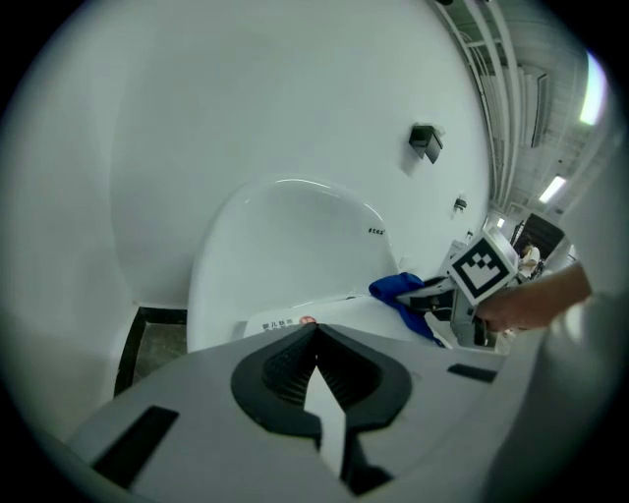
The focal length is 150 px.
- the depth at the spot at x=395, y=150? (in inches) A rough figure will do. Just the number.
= 22
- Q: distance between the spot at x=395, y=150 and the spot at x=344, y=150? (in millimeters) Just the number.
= 293
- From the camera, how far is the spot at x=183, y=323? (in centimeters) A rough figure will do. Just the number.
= 46
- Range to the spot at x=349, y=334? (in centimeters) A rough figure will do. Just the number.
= 9
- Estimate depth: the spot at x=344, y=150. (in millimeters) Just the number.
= 462
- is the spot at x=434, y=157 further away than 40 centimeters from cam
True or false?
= true
